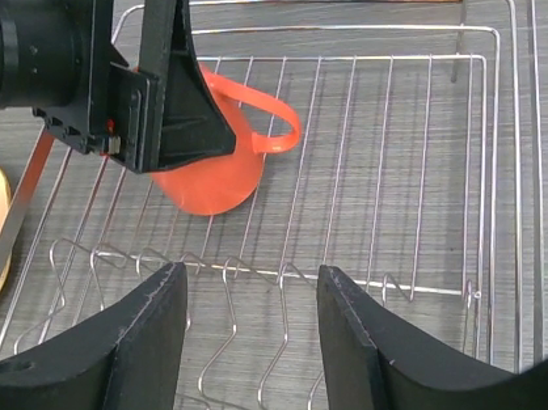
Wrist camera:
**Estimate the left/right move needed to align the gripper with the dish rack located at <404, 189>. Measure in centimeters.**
11.2 cm to the right

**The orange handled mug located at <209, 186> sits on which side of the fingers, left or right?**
Left

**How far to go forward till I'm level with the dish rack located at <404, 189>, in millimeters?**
184 mm

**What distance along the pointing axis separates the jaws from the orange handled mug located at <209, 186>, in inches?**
6.6 in

